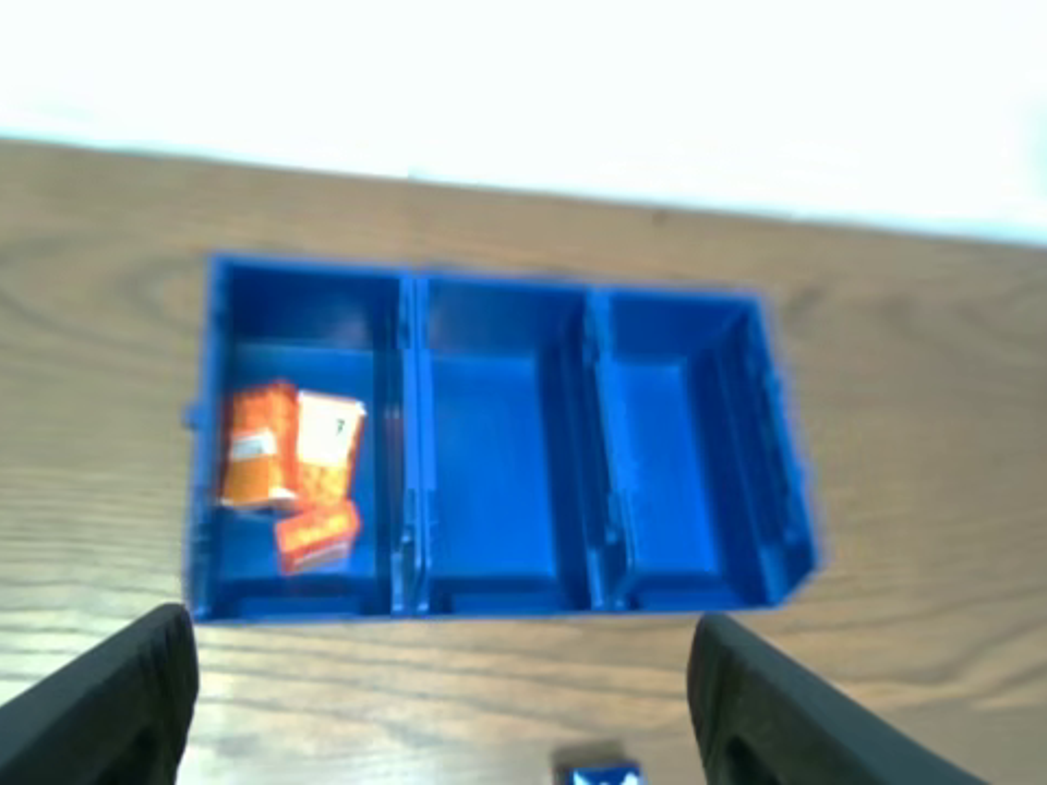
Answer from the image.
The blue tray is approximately 17 cm in width.
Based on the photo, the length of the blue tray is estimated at 30 cm.
